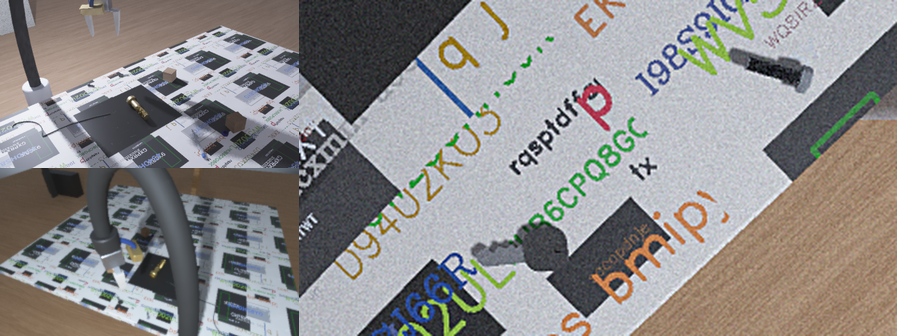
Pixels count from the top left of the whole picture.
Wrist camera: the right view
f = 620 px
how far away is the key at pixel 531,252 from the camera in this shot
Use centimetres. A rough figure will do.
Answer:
Approximately 26 cm.
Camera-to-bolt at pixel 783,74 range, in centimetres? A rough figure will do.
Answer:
24 cm or so.
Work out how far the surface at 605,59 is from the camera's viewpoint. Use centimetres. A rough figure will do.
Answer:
That's 26 cm.
